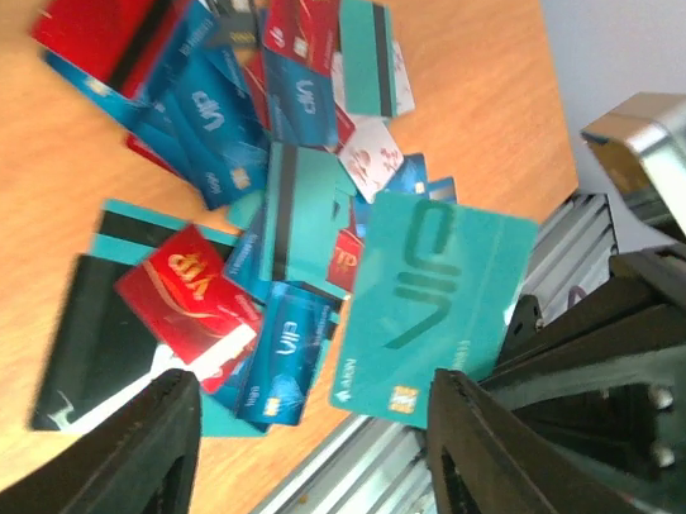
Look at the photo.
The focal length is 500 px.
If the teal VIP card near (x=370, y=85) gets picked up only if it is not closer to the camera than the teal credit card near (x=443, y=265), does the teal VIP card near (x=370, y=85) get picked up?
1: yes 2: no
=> 1
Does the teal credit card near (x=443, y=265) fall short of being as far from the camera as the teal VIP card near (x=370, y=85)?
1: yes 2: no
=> 1
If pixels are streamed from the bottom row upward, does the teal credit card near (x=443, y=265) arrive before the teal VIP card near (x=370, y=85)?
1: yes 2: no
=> 1
